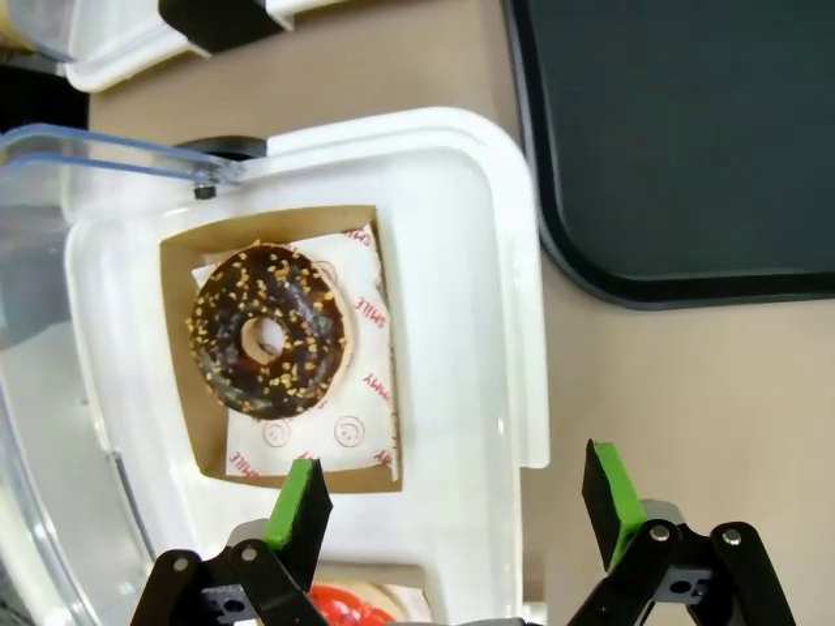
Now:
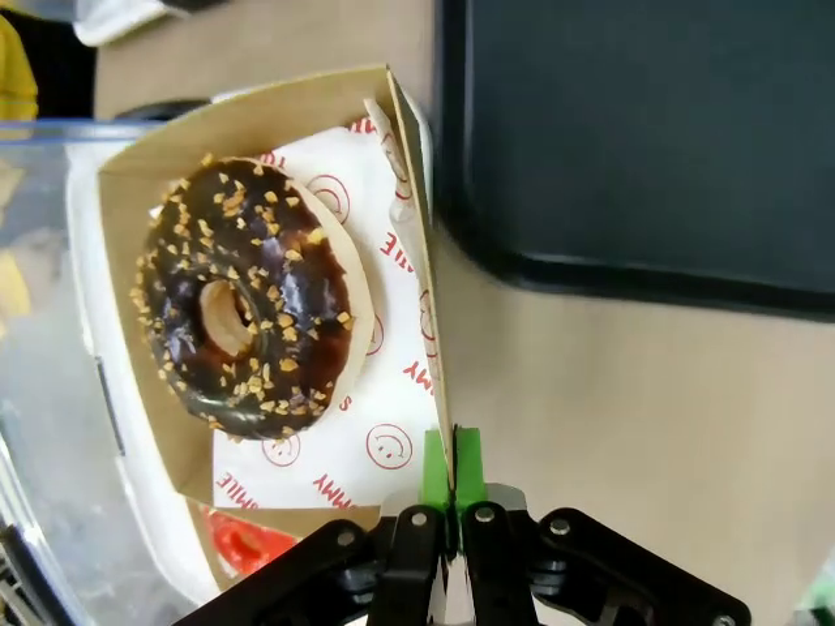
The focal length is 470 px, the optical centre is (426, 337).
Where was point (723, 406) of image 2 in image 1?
[793, 389]
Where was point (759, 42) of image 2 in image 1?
[778, 65]
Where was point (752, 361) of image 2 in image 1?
[809, 344]
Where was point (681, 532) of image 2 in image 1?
[770, 516]
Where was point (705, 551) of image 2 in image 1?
[790, 528]
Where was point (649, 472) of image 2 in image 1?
[739, 466]
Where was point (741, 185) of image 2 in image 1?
[784, 190]
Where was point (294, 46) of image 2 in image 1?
[347, 83]
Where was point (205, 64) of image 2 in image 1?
[236, 106]
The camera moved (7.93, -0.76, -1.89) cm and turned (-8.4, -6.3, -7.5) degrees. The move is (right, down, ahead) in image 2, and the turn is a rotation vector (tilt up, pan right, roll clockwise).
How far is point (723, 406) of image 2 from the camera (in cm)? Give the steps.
In image 1: (793, 389)
Lens distortion: too large to triangulate
Depth: about 22.3 cm
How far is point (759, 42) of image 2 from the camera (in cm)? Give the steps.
In image 1: (778, 65)
Lens distortion: too large to triangulate
Depth: about 15.7 cm
